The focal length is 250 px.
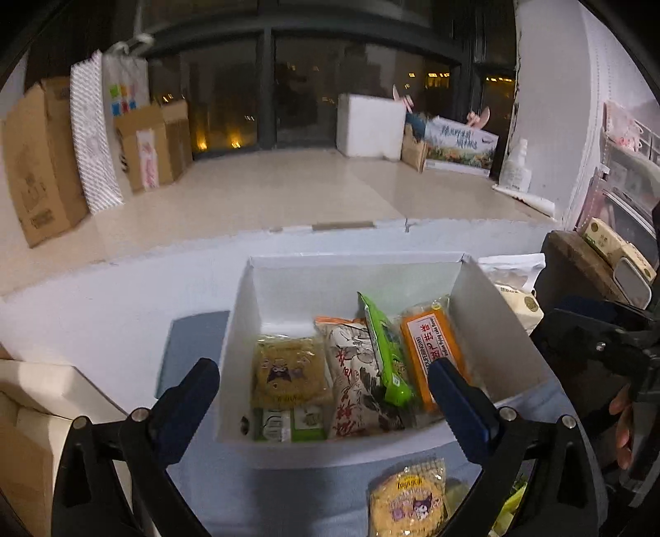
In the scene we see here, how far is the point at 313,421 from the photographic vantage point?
0.777 feet

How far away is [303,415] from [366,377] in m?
0.077

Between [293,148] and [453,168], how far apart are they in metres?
0.500

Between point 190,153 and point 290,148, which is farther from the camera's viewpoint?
point 290,148

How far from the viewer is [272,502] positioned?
179 millimetres

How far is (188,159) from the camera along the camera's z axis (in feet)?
1.961

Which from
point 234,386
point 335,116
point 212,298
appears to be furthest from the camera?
point 335,116

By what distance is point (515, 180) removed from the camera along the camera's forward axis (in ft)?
1.773

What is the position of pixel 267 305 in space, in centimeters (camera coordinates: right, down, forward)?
(-7.5, 2.5, 32.7)

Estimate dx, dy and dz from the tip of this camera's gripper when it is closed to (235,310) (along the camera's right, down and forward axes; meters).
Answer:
(-0.081, -0.013, 0.088)

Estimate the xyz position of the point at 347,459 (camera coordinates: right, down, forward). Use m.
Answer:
(0.020, 0.152, 0.185)

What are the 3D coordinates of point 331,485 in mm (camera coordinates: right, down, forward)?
(6, 199, 197)

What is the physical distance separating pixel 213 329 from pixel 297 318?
0.426ft

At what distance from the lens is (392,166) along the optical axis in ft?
1.944

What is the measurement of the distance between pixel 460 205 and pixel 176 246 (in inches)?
19.26

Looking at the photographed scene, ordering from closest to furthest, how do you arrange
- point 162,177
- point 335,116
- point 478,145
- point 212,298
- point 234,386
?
point 234,386 < point 212,298 < point 162,177 < point 478,145 < point 335,116

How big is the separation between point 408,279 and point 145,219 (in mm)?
435

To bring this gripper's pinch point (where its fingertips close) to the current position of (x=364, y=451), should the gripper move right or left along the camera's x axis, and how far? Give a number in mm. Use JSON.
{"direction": "right", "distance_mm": 30}

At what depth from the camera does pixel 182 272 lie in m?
0.311

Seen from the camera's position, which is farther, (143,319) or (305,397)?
(143,319)

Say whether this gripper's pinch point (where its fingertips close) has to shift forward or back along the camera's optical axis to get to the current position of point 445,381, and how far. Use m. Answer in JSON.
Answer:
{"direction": "back", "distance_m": 0.041}

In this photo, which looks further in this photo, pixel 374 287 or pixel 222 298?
pixel 222 298

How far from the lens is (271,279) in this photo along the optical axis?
0.996ft

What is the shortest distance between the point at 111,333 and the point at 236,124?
67.3cm

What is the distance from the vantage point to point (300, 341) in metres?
0.294

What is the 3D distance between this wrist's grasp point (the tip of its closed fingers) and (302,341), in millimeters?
168

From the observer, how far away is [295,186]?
442mm
